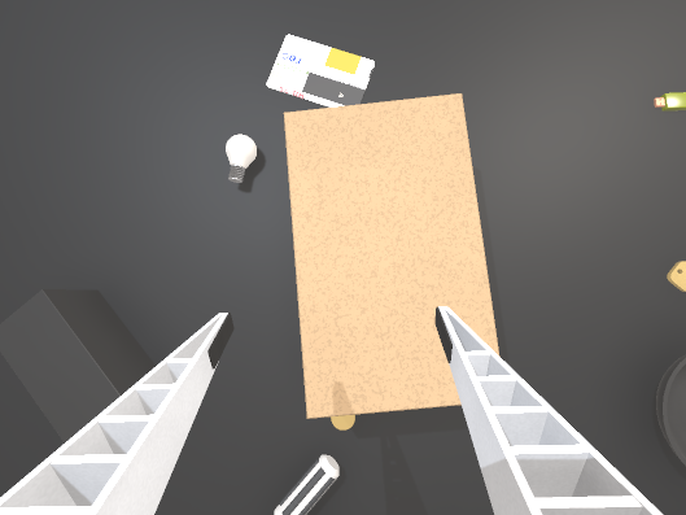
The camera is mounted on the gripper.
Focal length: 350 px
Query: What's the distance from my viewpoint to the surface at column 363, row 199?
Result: About 22.0 centimeters
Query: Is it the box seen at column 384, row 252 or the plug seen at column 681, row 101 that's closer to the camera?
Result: The box
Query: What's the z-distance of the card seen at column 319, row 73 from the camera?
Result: About 31.1 centimeters
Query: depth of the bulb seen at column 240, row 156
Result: About 28.6 centimeters
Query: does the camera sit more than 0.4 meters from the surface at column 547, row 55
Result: No
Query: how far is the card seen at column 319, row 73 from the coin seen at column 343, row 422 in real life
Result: About 29.7 centimeters
